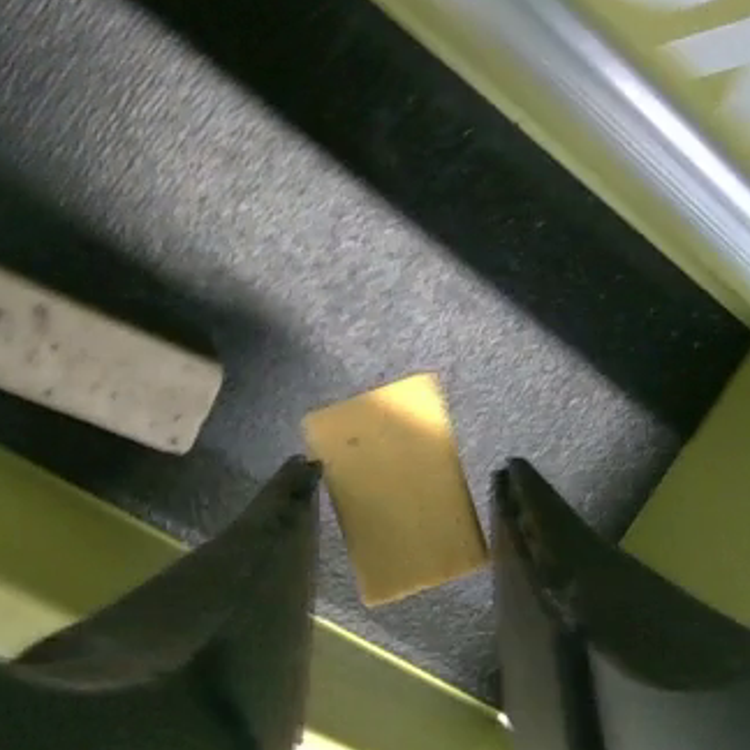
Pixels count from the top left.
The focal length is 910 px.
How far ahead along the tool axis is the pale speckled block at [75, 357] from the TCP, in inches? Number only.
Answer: 1.7
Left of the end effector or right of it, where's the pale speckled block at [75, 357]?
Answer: left
